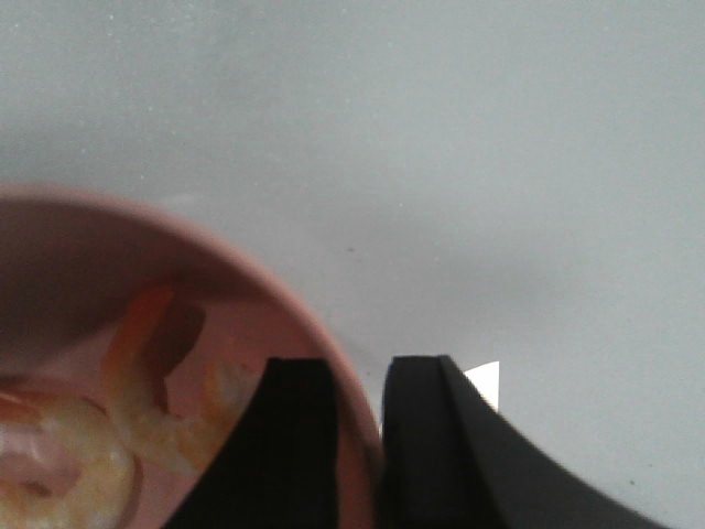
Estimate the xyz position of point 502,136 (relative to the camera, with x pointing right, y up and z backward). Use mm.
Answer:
(46, 34, -161)

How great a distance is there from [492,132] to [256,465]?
12.0cm

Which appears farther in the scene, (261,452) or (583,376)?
(583,376)

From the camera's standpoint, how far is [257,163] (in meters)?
0.160

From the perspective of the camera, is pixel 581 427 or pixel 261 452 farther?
pixel 581 427

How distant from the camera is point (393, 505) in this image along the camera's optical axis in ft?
0.255

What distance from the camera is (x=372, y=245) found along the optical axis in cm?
16.3

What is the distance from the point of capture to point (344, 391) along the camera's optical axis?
13.9cm

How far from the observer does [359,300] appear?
0.164m

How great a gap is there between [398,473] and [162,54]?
133 mm

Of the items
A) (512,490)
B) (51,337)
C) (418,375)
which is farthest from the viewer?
(51,337)

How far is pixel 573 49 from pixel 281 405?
13.3 cm

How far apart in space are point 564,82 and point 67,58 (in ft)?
0.472

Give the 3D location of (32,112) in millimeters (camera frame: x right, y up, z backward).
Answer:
(-91, 40, -157)

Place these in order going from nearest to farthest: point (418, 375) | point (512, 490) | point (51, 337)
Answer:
point (512, 490) → point (418, 375) → point (51, 337)

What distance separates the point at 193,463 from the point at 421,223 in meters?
0.096

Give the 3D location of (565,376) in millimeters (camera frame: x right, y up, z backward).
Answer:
(67, -38, -168)

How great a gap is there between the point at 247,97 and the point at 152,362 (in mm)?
82

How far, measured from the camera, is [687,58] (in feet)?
0.528

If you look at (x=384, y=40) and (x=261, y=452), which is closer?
(x=261, y=452)

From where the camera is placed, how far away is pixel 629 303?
6.56 inches

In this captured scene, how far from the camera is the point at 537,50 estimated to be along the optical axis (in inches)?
6.29

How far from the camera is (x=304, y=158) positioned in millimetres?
160
